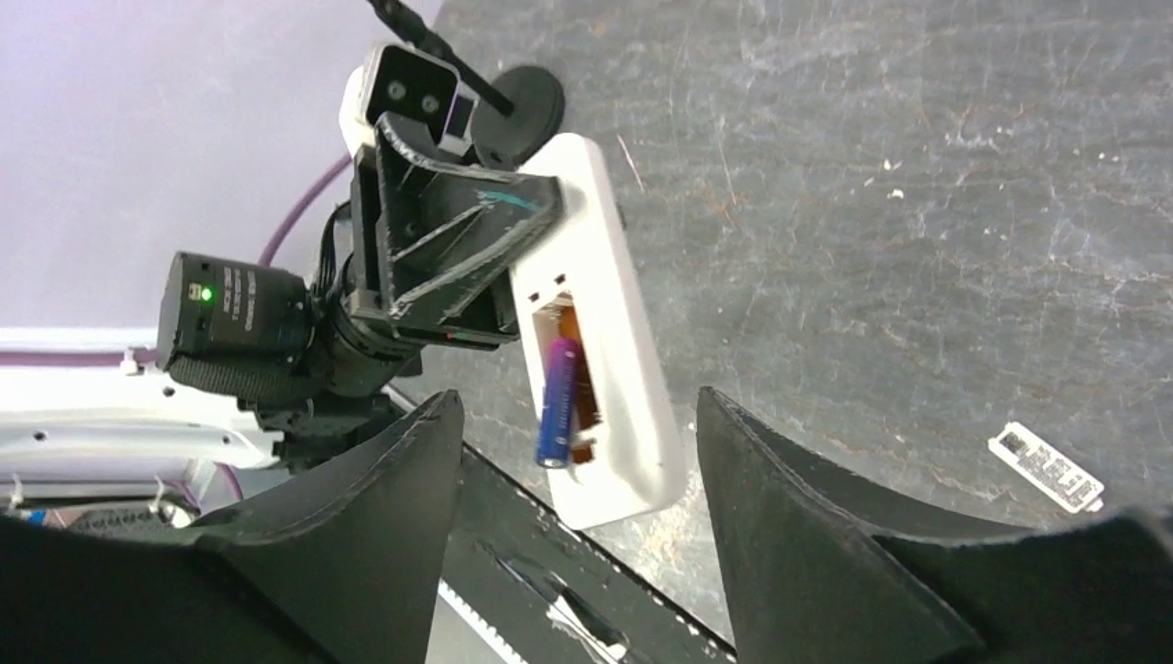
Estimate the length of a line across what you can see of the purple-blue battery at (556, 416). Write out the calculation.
Actual size: about 4.2 cm
Edges: (551, 468), (566, 338)
Apparent size = sqrt((566 - 551)^2 + (468 - 338)^2) = 131 px
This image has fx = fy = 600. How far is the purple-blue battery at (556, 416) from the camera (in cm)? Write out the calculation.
Depth = focal length * actual size / apparent size = 600 * 4.2 / 131 = 19.2 cm
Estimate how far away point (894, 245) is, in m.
0.435
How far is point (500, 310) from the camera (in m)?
0.255
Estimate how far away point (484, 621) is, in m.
0.531
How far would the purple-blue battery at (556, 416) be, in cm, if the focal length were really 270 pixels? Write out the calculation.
Depth = focal length * actual size / apparent size = 270 * 4.2 / 131 = 8.7 cm
